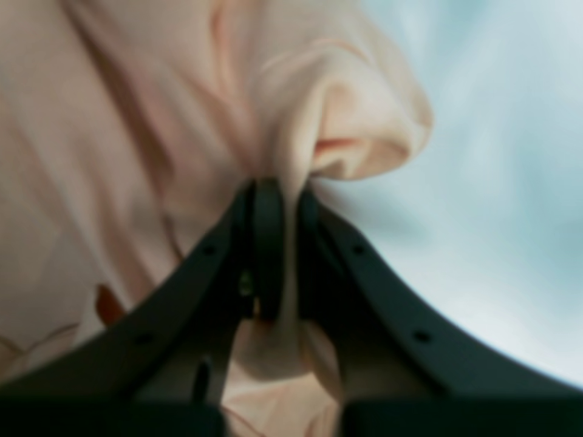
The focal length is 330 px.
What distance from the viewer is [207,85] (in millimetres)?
119

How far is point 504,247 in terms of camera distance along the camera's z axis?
148mm

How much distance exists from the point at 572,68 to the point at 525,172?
0.045 m

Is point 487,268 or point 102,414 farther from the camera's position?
point 487,268

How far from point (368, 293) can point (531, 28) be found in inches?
5.48

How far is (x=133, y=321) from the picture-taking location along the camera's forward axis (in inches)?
2.41

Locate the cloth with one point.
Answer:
[46, 152]

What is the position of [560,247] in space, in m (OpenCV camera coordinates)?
(0.117, 0.013, 0.147)

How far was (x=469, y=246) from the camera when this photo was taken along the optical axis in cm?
14.2

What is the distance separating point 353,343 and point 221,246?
0.040 metres

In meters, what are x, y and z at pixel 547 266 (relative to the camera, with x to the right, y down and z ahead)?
(0.113, 0.021, 0.148)

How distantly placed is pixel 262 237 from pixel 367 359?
41 millimetres

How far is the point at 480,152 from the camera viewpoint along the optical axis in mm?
140

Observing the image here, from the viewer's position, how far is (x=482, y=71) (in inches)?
5.34

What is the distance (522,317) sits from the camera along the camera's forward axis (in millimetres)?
152

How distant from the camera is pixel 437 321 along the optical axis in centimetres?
6.2

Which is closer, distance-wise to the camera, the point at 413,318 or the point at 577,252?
the point at 413,318

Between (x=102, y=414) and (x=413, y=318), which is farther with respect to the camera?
(x=413, y=318)
